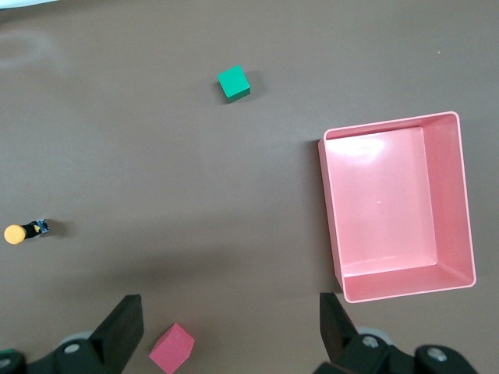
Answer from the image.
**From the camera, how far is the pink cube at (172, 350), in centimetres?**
60.0

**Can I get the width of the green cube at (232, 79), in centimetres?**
4.8

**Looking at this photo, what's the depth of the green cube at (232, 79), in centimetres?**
58.0

